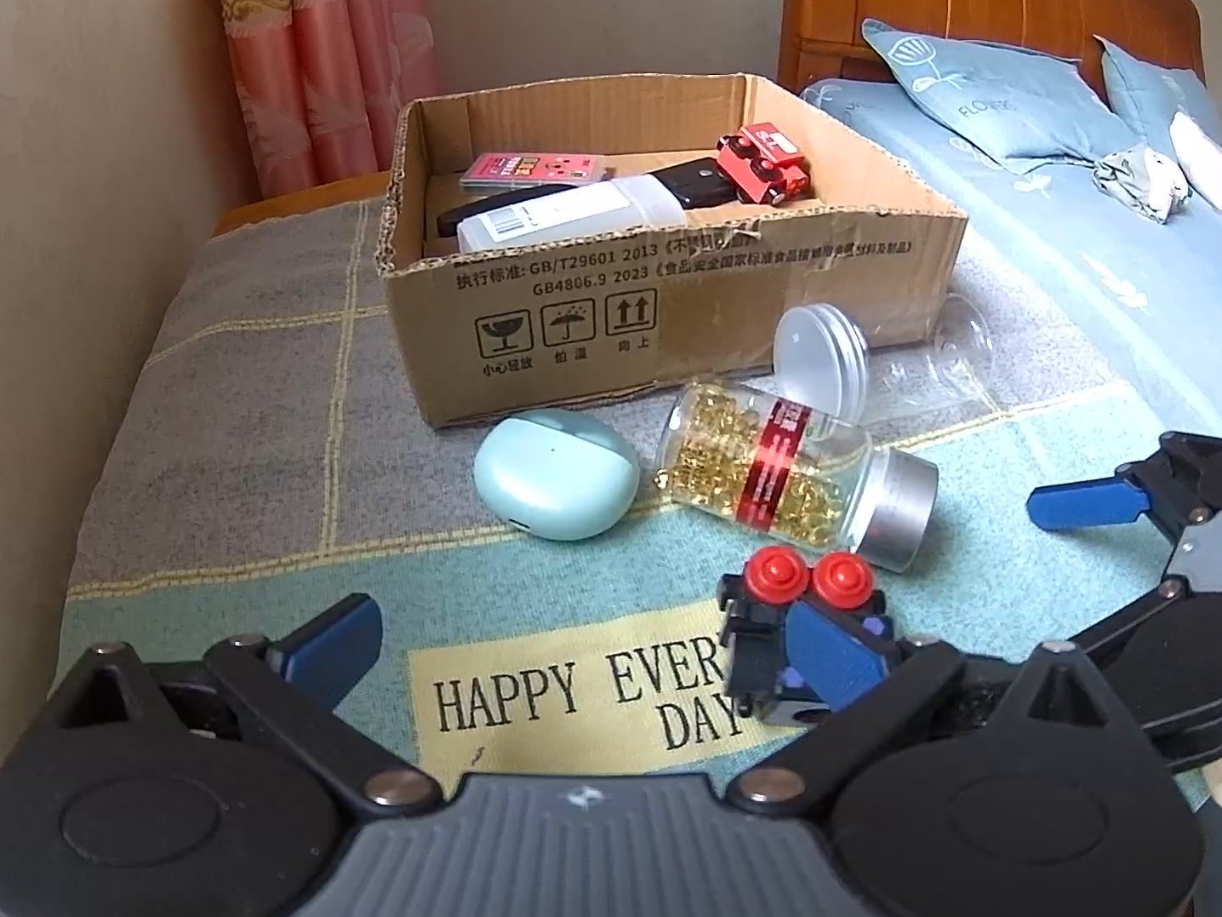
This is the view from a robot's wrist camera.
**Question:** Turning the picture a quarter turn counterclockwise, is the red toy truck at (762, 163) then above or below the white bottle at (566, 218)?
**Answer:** Above.

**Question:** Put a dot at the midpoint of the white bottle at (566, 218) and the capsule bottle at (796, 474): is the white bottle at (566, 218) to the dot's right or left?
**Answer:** Left.

